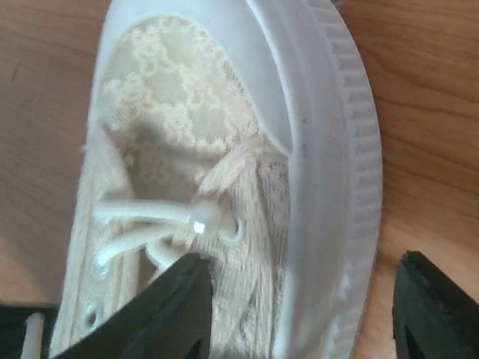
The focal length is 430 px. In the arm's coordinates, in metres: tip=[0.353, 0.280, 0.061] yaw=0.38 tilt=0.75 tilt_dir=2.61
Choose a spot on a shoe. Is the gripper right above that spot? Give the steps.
Shoe: pixel (233, 151)
Where the gripper would land: (338, 259)
Offset right in the image ≈ -0.023 m
Offset up in the image ≈ 0.028 m
Image right, in the arm's axes = (cos(yaw), sin(yaw)) = (cos(0.38), sin(0.38)) = (0.929, 0.371)
Image up, in the arm's axes = (-sin(yaw), cos(yaw)) = (-0.371, 0.929)
Move = offset right × image right + offset up × image up = -0.023 × (0.929, 0.371) + 0.028 × (-0.371, 0.929) = (-0.032, 0.017) m
New position = tip + move = (0.353, 0.280) + (-0.032, 0.017) = (0.321, 0.297) m
Distance to move = √((-0.032)² + 0.017²) = 0.036 m
Lined up (within 0.02 m)? 0.036 ≥ 0.02, so no
